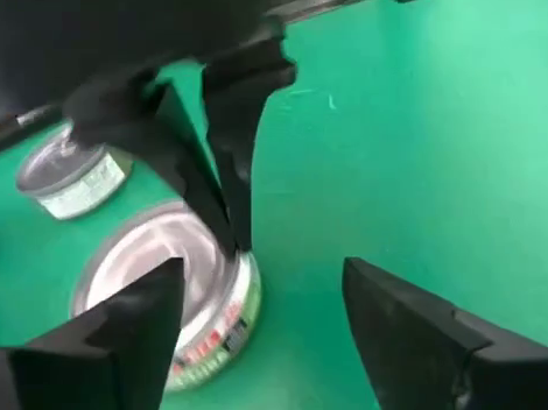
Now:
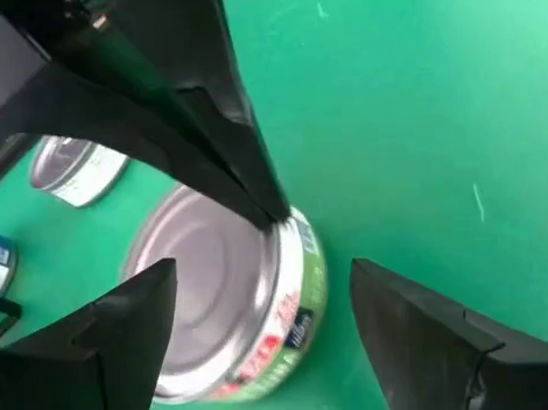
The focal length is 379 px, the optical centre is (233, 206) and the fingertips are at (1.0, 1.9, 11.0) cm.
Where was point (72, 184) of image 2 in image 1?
[59, 196]
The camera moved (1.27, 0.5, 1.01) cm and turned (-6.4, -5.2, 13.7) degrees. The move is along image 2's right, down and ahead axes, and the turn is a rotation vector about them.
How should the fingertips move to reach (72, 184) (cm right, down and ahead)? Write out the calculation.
Same point in image 1: (59, 196)
Lens distortion: small
With the camera's turn undone = (59, 196) rotated by (6.4, 5.2, -13.7) degrees = (96, 191)
Parallax in x = 96 − 72 = 24 px
Pixels from centre = 96 − 233 = -137 px
Depth = (focal length × move right − pixels from centre × move ahead) ÷ parallax = (379 × 1.27 − (-137) × 1.01) ÷ 24 = (481.33 − (-138.37)) ÷ 24 = 619.7 ÷ 24 = 25.8 cm
Right of the camera = (x − centre x) × depth ÷ focal length = (72 − 233) × 25.8 ÷ 379 = -11.0 cm
Down from the camera = (y − centre y) × depth ÷ focal length = (184 − 206) × 25.8 ÷ 379 = -1.5 cm
From the fingertips = (right, down, depth) − fingertips = (-11.0, -1.5, 25.8) − (1.0, 1.9, 11.0) = (-12.0, -3.4, 14.8) cm
Between the fingers? no
